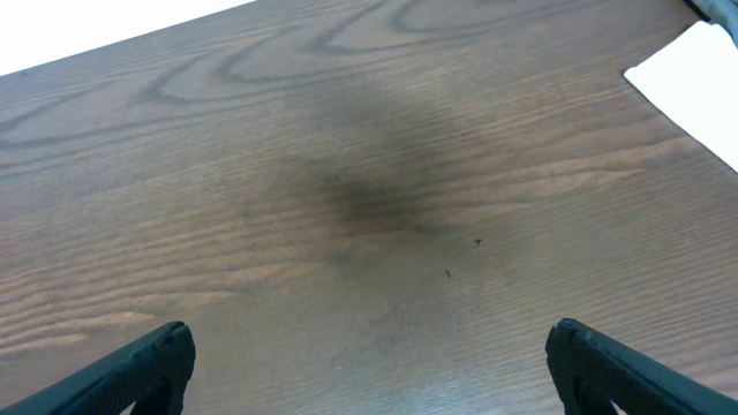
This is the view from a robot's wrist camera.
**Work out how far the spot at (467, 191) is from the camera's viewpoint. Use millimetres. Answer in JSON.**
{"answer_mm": 337}

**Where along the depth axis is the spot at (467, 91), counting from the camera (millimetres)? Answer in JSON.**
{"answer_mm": 377}

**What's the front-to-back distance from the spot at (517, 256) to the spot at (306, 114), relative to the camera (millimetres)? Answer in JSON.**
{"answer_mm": 76}

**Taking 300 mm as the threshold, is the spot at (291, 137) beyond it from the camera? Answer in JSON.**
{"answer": true}

